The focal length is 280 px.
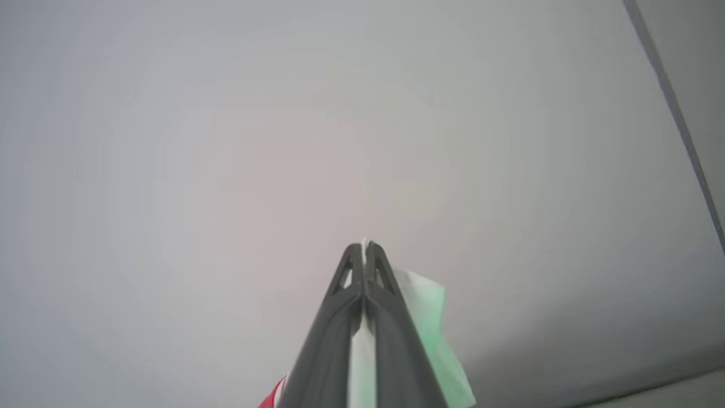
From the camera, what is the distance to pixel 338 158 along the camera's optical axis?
0.378 metres

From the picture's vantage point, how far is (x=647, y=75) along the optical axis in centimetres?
26.3

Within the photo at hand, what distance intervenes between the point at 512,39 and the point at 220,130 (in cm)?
38.2

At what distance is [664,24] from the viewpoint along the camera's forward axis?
0.799 feet

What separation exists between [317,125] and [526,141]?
0.254m

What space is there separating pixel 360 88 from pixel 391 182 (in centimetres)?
12.8

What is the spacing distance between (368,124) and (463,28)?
155mm

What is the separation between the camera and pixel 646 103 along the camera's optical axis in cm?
27.4

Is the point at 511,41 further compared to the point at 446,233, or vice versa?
the point at 446,233

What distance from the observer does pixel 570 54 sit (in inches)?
11.27

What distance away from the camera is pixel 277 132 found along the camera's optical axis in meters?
0.380

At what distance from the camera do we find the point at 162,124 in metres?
0.393

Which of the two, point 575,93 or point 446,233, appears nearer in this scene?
point 575,93

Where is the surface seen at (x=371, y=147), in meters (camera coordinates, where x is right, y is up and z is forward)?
(0.016, 0.073, 0.369)

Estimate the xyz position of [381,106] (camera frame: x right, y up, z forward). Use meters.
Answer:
(0.028, 0.123, 0.355)

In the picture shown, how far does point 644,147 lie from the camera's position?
0.301 metres

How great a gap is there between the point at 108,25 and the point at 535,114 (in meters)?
0.568

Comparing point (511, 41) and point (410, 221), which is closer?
point (511, 41)

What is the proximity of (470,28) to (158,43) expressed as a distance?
0.407 meters

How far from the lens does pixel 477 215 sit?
0.377 meters

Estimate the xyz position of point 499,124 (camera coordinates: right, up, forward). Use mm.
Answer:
(159, 89, 314)
